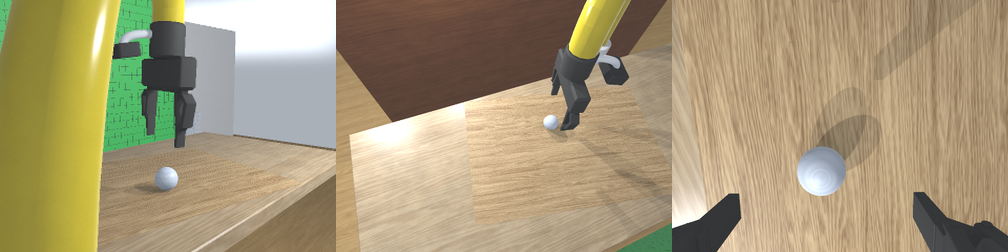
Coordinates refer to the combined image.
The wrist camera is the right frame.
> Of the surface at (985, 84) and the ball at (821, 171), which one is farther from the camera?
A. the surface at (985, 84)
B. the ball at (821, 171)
A. the surface at (985, 84)
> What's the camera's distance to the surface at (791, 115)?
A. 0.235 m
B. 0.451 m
A. 0.235 m
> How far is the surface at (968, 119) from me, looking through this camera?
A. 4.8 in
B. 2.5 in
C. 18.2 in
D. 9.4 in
D. 9.4 in
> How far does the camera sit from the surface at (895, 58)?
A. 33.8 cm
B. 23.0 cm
B. 23.0 cm
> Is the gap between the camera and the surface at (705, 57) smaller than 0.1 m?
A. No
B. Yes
A. No
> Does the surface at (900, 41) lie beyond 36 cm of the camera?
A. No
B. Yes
A. No
